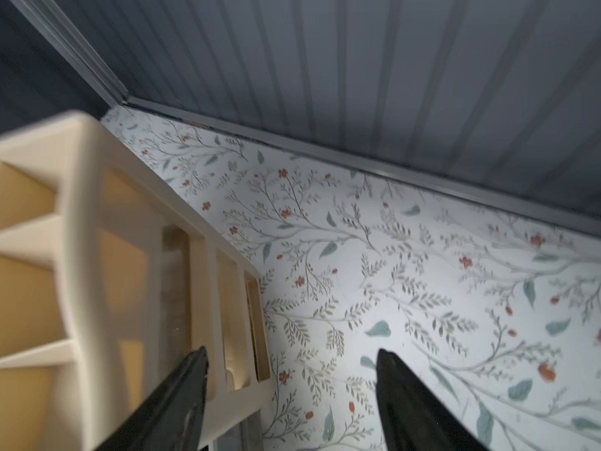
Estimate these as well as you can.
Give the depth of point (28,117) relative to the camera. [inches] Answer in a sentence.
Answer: Seen from the camera, point (28,117) lies at a depth of 19.7 in.
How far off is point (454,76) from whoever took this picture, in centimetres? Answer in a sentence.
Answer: Point (454,76) sits 29.3 cm from the camera.
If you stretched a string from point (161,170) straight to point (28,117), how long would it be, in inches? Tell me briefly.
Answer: Straight-line distance, point (161,170) to point (28,117): 11.8 in.
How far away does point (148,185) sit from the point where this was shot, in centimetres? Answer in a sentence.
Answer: Along the camera's viewing axis, point (148,185) is 15.5 cm out.
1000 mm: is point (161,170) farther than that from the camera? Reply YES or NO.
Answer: NO.
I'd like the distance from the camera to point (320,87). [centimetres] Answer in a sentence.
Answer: Along the camera's viewing axis, point (320,87) is 38.5 cm out.
